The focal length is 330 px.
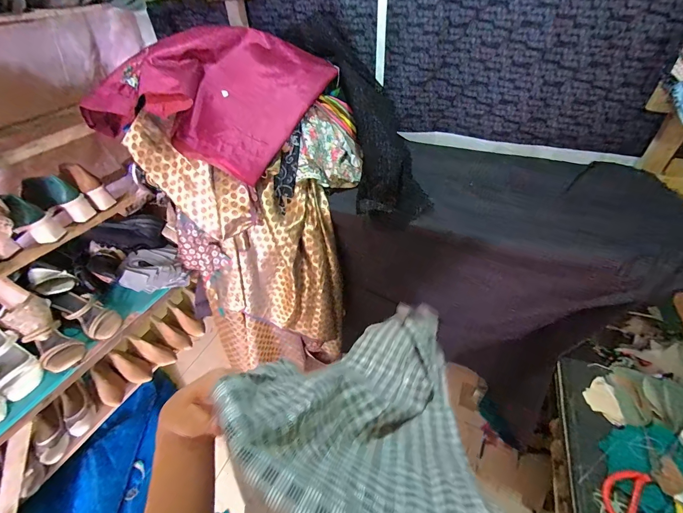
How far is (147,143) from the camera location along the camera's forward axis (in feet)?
2.62

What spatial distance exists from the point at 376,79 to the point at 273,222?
0.72 metres

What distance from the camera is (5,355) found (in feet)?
2.54

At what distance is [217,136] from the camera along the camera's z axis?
30.77 inches

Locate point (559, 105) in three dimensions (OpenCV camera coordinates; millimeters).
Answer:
(703, -487, 1057)

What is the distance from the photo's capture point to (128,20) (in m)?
1.23

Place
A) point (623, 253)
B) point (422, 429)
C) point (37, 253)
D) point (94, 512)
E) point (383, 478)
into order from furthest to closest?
point (94, 512)
point (37, 253)
point (623, 253)
point (422, 429)
point (383, 478)

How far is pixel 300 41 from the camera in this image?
1.17m

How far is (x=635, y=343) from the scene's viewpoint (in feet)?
2.68

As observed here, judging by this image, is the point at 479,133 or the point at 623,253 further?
the point at 479,133

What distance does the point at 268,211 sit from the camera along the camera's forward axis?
2.769 ft

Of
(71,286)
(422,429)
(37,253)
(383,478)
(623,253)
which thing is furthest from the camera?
(71,286)

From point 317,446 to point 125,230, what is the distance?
38.64 inches

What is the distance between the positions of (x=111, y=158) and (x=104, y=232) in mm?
494

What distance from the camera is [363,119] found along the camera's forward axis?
35.02 inches

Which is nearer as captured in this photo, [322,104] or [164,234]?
[322,104]

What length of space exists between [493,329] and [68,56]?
1561 mm

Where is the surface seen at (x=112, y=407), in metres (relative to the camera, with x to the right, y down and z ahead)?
(-0.766, 0.505, 1.098)

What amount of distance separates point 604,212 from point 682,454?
0.53m

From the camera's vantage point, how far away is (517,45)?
1.00 m

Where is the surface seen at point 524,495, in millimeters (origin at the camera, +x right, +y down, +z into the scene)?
(608, 793, 1089)

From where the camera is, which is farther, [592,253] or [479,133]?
[479,133]

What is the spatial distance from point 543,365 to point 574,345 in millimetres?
98
